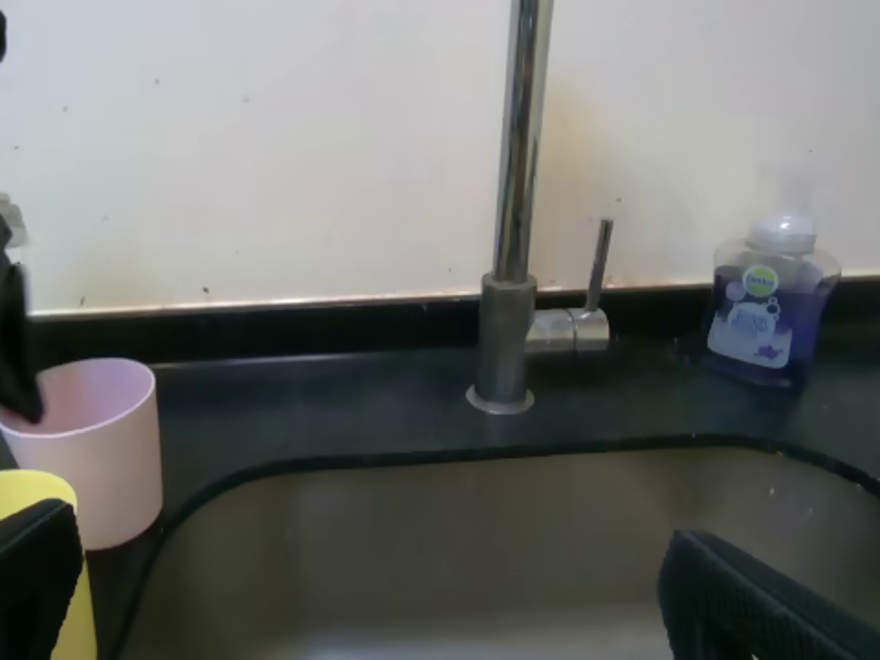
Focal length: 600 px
Seen from the wrist camera, the faucet at column 521, row 330 is offset from the fingertips by 10 centimeters to the right.
Laterally, the pink cup at column 92, row 442 lies away from the gripper tips by 13 centimeters to the left.
To line up with the soap bottle at column 778, row 275, the gripper must shift right.
